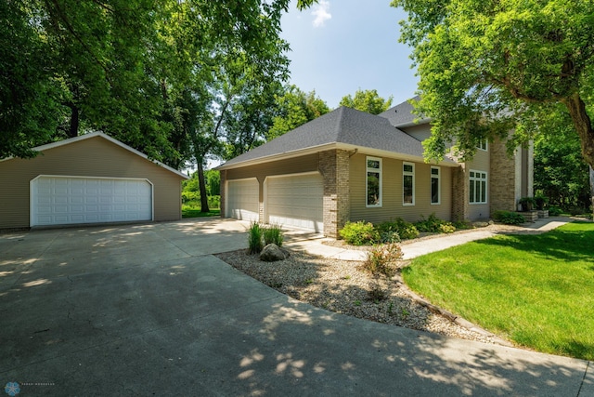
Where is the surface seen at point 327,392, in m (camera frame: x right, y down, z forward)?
(0.26, 1.68, 2.20)

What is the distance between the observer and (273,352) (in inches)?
109

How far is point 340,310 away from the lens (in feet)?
12.6

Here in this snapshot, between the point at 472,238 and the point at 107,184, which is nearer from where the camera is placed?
the point at 472,238

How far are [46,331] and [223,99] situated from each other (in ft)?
83.1

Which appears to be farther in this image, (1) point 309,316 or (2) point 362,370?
(1) point 309,316

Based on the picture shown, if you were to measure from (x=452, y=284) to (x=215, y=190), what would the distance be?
32235 mm

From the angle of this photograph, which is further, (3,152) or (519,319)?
(3,152)

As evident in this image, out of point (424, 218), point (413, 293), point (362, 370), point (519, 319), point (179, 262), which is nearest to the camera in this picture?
point (362, 370)

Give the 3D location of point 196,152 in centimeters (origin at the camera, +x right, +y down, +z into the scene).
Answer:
(-855, -394, 2164)

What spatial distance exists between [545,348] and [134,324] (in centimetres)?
499

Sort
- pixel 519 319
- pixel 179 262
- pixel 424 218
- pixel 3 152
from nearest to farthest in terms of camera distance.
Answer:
pixel 519 319
pixel 179 262
pixel 3 152
pixel 424 218

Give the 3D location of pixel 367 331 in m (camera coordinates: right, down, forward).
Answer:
(0.89, 1.69, 3.25)

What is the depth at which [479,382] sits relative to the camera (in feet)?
7.71

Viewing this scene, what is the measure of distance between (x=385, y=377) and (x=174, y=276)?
440 cm

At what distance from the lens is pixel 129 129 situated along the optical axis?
24.4 ft

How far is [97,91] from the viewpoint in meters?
6.22

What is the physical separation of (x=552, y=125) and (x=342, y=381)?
13648 millimetres

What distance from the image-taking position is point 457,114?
8938mm

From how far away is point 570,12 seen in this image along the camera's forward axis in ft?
19.1

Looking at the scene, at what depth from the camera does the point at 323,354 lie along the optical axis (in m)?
2.75

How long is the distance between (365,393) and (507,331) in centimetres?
236

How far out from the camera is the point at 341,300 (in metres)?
4.17
